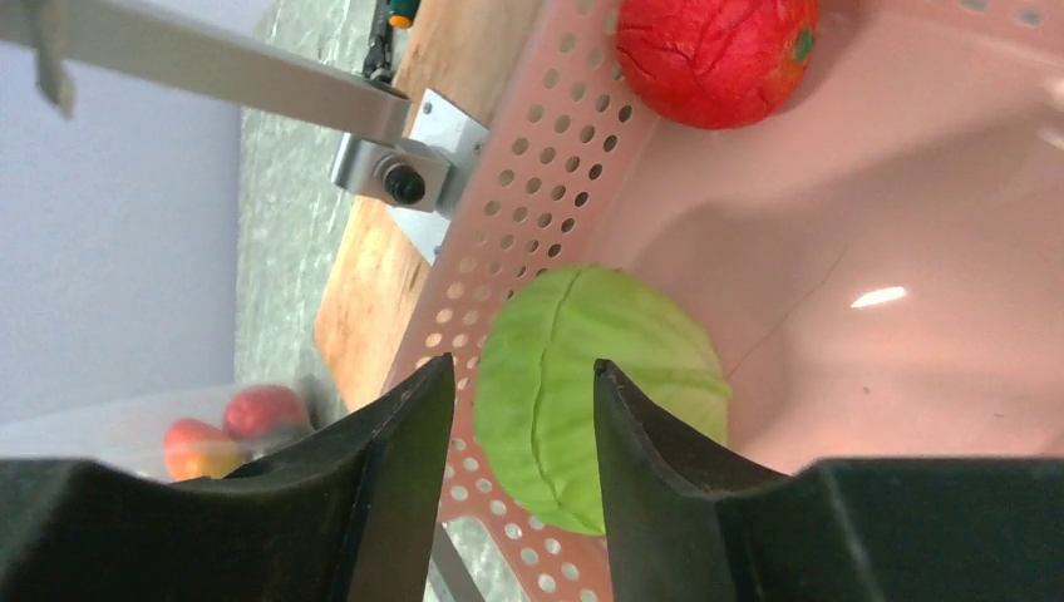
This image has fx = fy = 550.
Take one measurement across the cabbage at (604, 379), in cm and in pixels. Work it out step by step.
Actual size ≈ 9.0 cm
Edge pixels: (490, 464), (689, 317)
Apparent size = sqrt((689 - 490)^2 + (464 - 317)^2) = 247 px
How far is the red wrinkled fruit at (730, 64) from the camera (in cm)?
19.2
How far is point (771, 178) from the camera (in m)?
0.221
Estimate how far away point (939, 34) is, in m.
0.181
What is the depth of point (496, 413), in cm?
17.9
